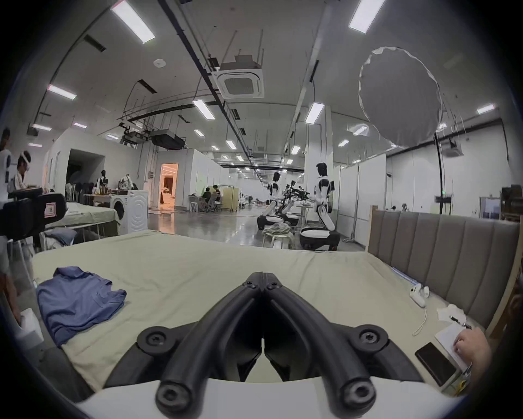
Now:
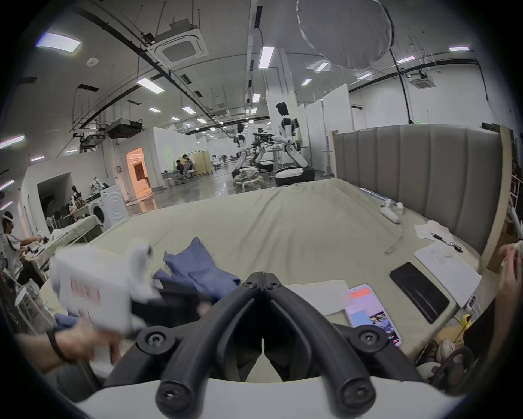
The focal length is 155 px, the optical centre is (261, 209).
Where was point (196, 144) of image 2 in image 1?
[227, 178]
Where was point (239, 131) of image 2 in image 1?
[275, 179]
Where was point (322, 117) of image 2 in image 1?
[356, 183]
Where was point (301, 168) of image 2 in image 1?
[328, 231]
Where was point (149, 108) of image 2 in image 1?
[195, 129]
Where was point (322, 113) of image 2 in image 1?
[356, 179]
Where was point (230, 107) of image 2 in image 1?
[269, 152]
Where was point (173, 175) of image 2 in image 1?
[199, 201]
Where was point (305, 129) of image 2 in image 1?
[337, 191]
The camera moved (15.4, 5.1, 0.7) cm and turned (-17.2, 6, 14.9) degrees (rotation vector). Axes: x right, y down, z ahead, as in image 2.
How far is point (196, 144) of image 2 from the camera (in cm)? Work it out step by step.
In image 1: (227, 178)
Lens distortion: too large to triangulate
Depth by eye ≈ 724.3 cm
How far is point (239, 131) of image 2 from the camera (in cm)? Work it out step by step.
In image 1: (275, 179)
Lens distortion: too large to triangulate
Depth by eye ≈ 374.5 cm
